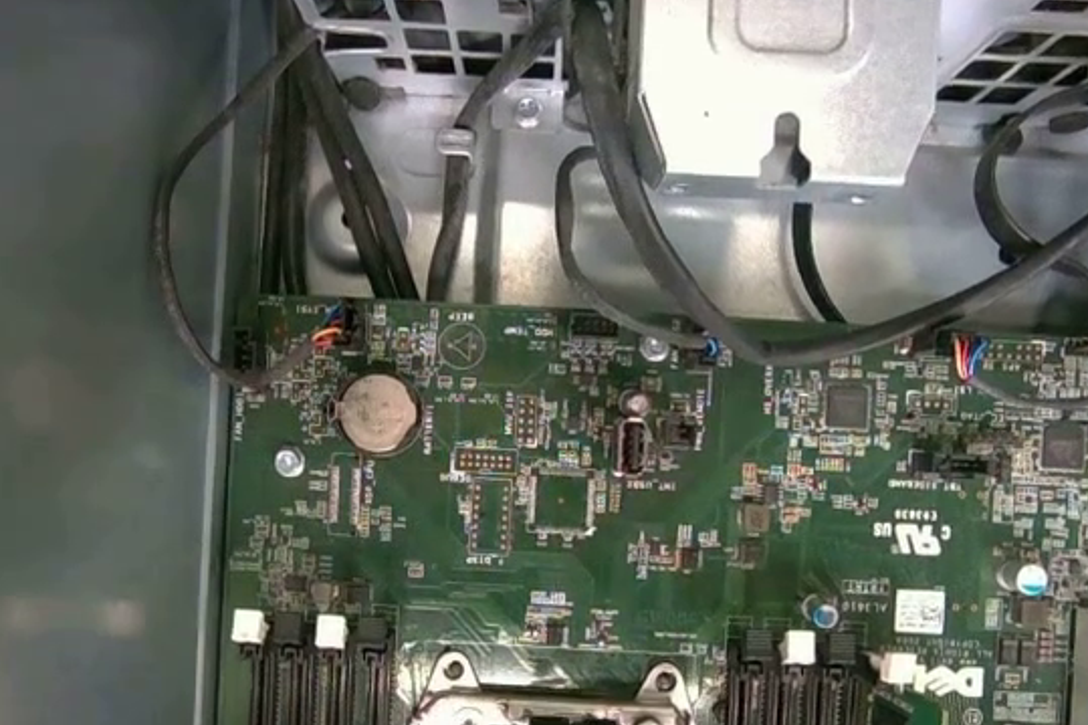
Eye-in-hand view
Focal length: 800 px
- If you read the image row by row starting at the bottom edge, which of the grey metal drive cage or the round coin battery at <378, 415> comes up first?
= the round coin battery
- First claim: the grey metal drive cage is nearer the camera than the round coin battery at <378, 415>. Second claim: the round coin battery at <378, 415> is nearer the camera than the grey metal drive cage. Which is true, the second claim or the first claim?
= the first claim
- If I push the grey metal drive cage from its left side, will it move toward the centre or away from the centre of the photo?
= away from the centre
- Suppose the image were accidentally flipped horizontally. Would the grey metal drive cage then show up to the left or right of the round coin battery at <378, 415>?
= left
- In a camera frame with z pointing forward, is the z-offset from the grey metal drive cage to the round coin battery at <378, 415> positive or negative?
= positive
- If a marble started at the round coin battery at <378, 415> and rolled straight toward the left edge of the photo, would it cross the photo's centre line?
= no
